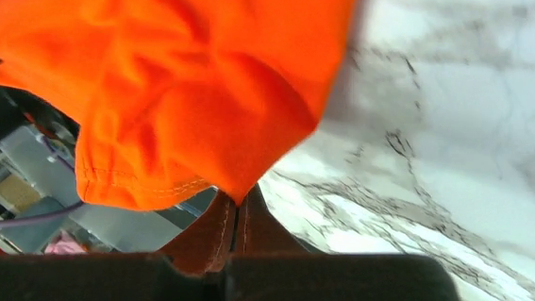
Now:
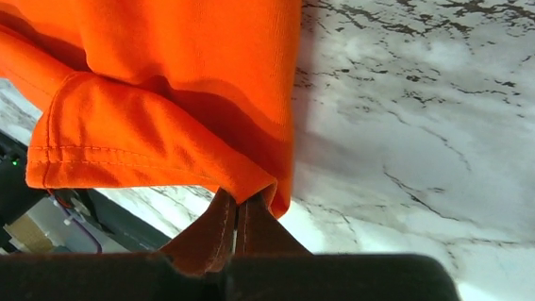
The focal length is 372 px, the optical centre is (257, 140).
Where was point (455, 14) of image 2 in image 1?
out of view
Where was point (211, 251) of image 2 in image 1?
on the gripper
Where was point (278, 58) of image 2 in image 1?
moved
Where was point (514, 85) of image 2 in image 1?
out of view
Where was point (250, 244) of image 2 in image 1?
on the gripper
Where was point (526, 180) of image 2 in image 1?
out of view
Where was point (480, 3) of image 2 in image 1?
out of view
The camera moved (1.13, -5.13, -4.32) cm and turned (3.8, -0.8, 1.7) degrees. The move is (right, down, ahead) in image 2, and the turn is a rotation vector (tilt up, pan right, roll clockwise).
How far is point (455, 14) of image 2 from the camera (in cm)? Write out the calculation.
In image 1: out of view, so can't triangulate
Estimated depth: about 8.3 cm
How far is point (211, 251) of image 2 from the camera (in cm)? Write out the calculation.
In image 1: it moves with the camera, so can't triangulate
Estimated depth: about 8.0 cm
